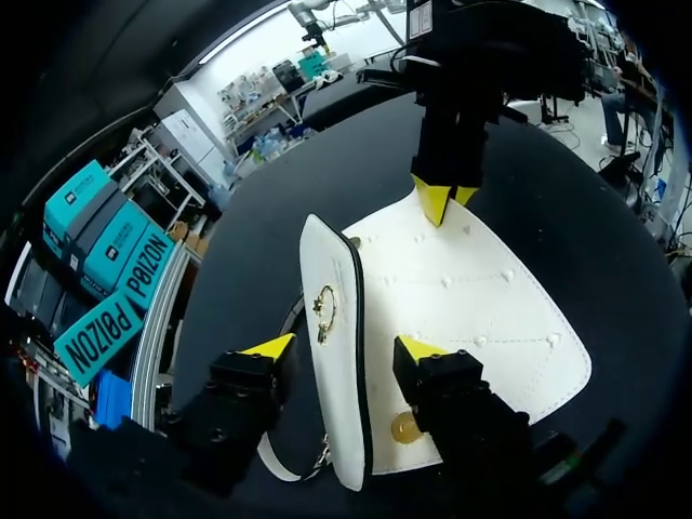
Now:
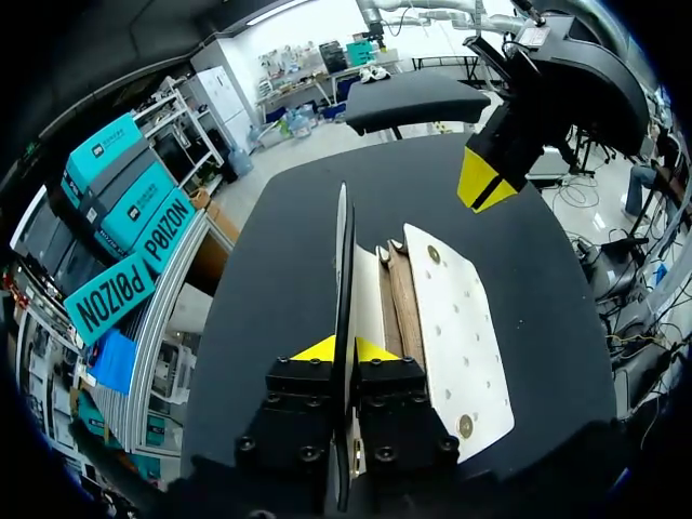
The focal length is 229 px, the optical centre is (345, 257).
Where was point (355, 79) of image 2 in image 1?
[311, 89]
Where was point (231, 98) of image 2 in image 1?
[200, 138]
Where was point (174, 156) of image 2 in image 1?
[156, 205]
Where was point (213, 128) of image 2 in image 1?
[188, 170]
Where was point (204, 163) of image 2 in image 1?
[186, 206]
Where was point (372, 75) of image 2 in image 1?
[325, 79]
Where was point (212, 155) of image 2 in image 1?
[192, 196]
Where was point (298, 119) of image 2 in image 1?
[268, 144]
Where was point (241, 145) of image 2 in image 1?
[219, 181]
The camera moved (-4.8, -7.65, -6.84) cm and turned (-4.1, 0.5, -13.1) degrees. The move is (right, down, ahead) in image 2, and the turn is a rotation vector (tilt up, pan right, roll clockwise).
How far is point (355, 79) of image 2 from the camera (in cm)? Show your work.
Match in image 1: (311, 89)
Lens distortion: too large to triangulate
Depth by eye: about 338.7 cm
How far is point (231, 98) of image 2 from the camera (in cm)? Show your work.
Match in image 1: (200, 138)
Lens distortion: too large to triangulate
Depth by eye: about 320.5 cm
